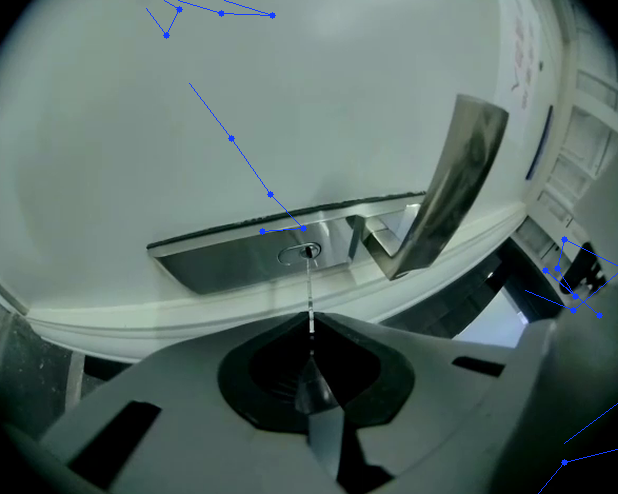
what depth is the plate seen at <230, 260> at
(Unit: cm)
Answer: 12.1
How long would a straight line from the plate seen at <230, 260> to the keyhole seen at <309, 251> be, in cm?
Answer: 6.6
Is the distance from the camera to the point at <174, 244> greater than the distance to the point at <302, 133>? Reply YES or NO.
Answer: YES
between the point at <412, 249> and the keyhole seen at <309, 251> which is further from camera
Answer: keyhole seen at <309, 251>
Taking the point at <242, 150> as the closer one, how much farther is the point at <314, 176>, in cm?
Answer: 2.5
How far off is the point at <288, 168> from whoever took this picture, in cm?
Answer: 9.3
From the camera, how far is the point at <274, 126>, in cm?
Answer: 7.4
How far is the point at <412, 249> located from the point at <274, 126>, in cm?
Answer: 11.2
